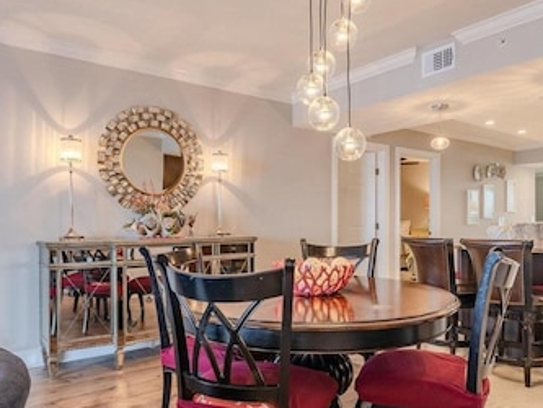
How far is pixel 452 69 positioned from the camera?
3.50 metres

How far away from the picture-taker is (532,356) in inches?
123

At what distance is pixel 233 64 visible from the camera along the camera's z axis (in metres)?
4.13

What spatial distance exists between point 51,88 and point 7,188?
85cm

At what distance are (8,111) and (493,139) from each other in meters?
6.73

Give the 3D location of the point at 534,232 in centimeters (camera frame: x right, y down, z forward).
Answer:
(264, 29, 449)

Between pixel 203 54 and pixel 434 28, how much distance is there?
1834 millimetres

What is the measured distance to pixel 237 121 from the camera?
465 cm

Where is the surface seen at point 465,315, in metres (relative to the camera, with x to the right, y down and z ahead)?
(1.58, 0.91, 3.61)

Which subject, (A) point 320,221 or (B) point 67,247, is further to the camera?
(A) point 320,221

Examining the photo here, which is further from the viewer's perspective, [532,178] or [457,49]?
[532,178]

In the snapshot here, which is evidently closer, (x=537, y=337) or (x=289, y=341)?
(x=289, y=341)

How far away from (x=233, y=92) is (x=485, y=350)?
355 cm

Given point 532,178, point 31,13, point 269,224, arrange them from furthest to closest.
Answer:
point 532,178, point 269,224, point 31,13

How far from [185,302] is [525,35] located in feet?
9.36

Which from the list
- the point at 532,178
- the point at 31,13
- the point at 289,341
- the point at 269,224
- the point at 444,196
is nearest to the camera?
the point at 289,341

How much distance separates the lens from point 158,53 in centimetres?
392

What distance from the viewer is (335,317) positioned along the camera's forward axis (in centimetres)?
159

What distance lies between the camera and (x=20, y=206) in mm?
3579

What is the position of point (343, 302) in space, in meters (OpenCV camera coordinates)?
(0.30, 0.42, 1.88)

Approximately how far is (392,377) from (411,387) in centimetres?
9

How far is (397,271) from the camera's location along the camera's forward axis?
20.2 feet

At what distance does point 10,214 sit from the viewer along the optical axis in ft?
11.6
